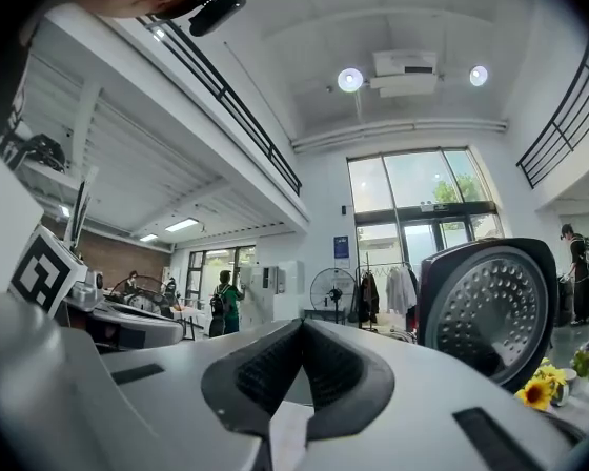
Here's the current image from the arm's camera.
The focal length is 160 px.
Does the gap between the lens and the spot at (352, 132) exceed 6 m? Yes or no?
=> no
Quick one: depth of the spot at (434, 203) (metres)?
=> 2.68 m
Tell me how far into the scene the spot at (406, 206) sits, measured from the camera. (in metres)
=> 2.95 m
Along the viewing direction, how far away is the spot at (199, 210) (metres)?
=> 3.03 m
